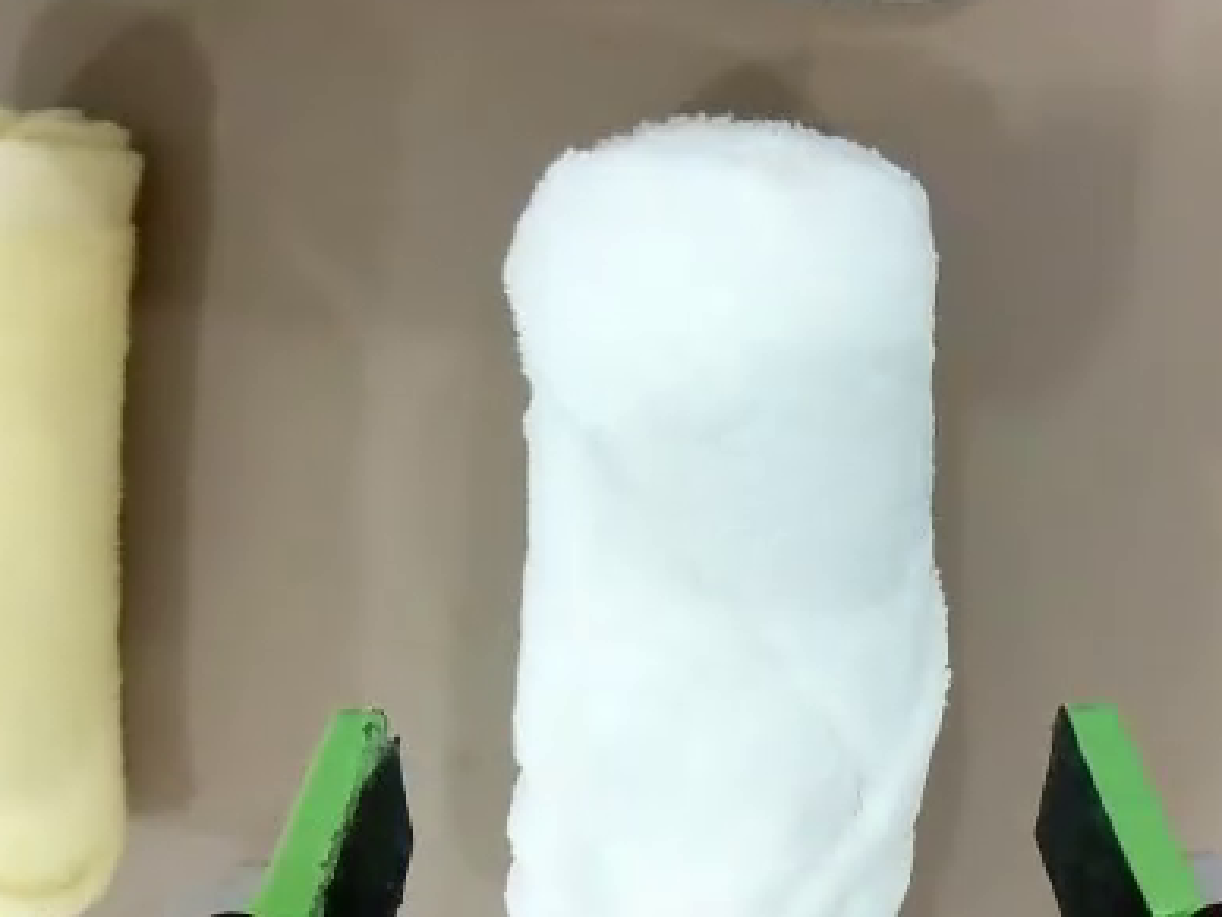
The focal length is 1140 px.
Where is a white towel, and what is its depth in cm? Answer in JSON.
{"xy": [725, 631], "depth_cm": 18.3}
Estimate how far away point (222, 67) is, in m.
0.26
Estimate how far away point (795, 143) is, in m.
0.18
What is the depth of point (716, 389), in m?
0.17
